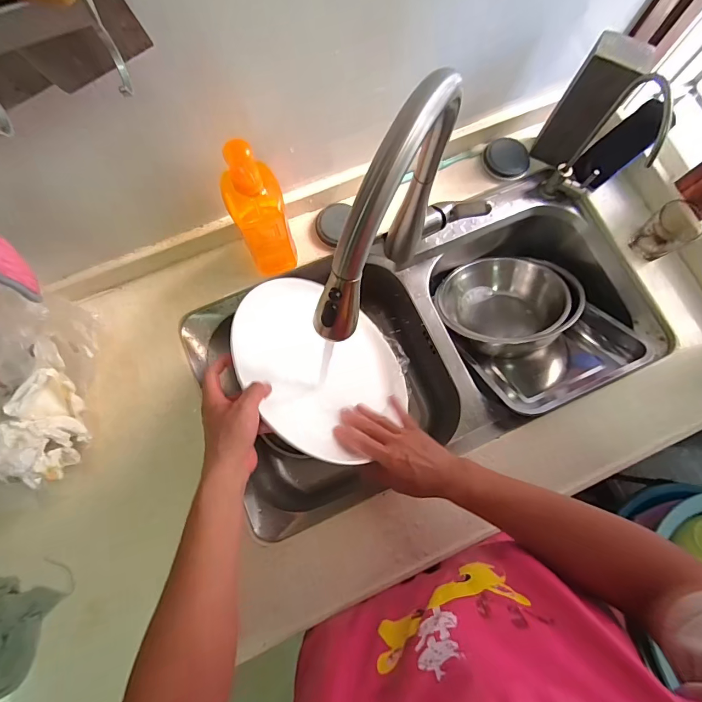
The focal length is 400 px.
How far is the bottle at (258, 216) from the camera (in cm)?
55.0
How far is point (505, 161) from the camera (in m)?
0.714
